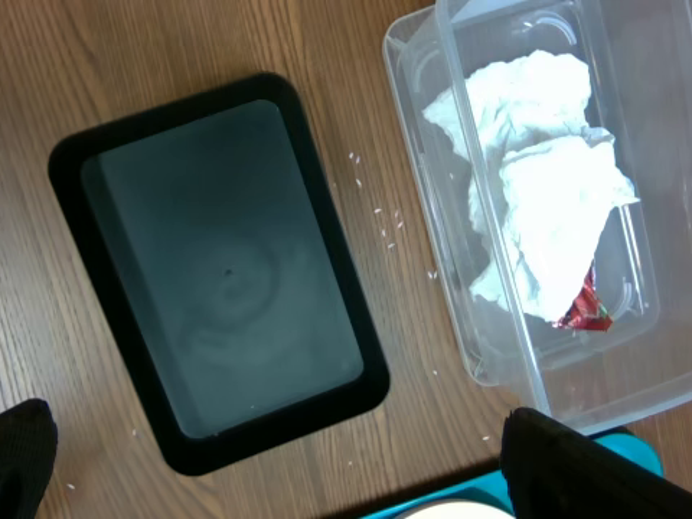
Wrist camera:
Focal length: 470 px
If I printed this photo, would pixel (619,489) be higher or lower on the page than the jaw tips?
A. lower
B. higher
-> A. lower
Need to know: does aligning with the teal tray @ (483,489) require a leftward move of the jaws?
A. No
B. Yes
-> A. No
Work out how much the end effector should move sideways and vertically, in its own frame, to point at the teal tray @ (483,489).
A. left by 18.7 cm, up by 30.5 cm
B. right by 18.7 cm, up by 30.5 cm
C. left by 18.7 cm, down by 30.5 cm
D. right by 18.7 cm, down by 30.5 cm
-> D. right by 18.7 cm, down by 30.5 cm
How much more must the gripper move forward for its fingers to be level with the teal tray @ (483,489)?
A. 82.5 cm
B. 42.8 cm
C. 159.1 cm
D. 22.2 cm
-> D. 22.2 cm
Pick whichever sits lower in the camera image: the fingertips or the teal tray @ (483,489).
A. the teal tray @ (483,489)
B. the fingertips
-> A. the teal tray @ (483,489)
